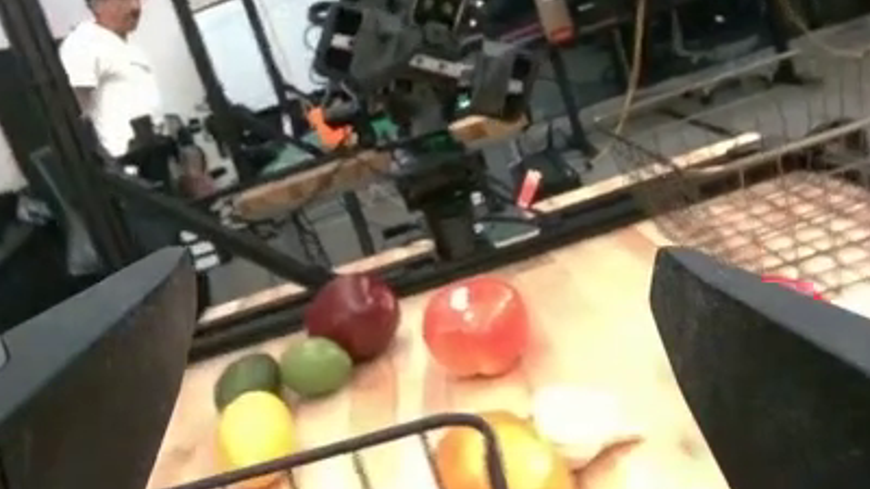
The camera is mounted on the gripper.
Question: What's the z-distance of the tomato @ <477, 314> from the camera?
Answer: 52.6 centimetres

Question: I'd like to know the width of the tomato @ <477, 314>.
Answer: 8.0 centimetres

